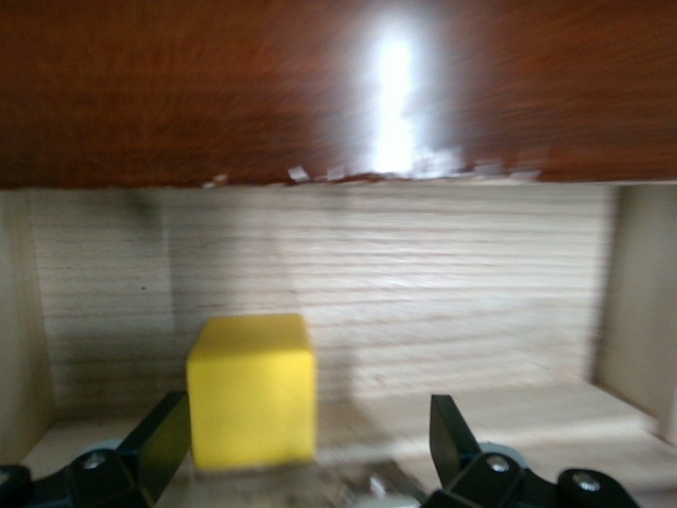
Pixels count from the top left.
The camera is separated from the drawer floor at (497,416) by 21.2 cm.
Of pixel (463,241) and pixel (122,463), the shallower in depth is pixel (122,463).
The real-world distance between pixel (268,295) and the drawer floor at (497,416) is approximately 13.4 cm.
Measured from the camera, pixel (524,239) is 22.4 cm away.
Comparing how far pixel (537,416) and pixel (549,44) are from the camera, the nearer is pixel (549,44).
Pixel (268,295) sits 20.5 cm from the camera.
